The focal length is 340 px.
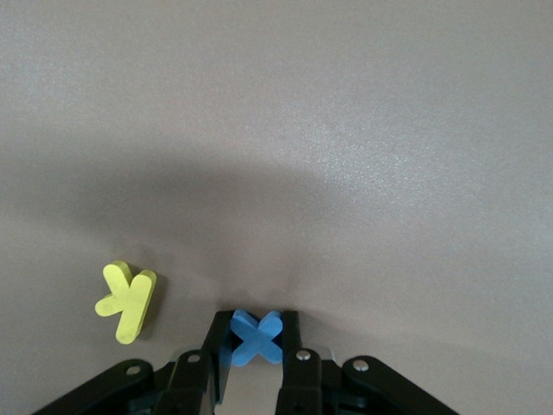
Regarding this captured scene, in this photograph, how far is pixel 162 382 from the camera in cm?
11.1

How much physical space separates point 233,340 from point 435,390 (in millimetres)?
102

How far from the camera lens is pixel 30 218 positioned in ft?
0.486

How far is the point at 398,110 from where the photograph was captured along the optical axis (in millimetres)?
148

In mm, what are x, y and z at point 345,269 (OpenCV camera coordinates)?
(31, 28, 154)

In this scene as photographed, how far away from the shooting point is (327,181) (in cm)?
15.0

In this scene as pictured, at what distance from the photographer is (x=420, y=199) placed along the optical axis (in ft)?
0.498

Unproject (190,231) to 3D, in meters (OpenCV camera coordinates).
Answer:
(-0.040, 0.010, 0.151)

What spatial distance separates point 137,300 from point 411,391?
0.112 m

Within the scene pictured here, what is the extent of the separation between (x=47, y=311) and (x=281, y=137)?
0.439 ft

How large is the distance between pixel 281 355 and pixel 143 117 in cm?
12.1

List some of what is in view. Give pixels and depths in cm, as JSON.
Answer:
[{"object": "blue X-shaped letter", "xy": [257, 337], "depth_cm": 14.7}]

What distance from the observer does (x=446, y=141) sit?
0.490 ft

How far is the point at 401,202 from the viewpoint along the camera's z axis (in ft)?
0.498

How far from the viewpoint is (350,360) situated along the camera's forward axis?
0.371 ft
